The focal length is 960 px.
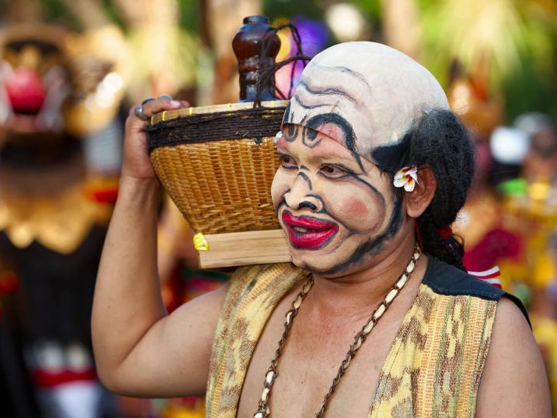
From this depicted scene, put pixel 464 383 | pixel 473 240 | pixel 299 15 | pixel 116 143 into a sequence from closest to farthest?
pixel 464 383 → pixel 473 240 → pixel 116 143 → pixel 299 15

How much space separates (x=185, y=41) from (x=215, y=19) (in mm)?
5986

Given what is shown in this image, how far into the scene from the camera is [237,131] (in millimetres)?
2404

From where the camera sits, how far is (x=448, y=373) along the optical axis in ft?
6.92

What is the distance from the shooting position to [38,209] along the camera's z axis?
7.00 meters

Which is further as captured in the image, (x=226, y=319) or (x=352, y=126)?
(x=226, y=319)

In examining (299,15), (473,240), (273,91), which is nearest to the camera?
(273,91)

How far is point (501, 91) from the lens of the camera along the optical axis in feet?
53.7

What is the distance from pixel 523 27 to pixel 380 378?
1575 cm

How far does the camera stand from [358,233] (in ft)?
7.28

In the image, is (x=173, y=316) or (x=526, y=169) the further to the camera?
(x=526, y=169)

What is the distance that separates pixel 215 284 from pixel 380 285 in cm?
423

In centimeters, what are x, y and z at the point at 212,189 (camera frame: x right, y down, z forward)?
(-17, -5, 249)

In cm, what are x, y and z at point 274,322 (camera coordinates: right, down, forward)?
(-1, 30, 254)

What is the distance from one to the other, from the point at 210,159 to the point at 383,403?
759 millimetres

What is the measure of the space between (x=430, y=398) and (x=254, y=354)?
565 mm

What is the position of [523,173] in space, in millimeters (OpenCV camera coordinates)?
(1886, -276, 7373)

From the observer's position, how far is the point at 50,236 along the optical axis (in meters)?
6.90

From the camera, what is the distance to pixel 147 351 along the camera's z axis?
2716 millimetres

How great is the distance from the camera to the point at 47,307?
694 centimetres

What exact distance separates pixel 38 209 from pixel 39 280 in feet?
1.71

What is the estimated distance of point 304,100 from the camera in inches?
88.5

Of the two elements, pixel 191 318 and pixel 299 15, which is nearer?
pixel 191 318
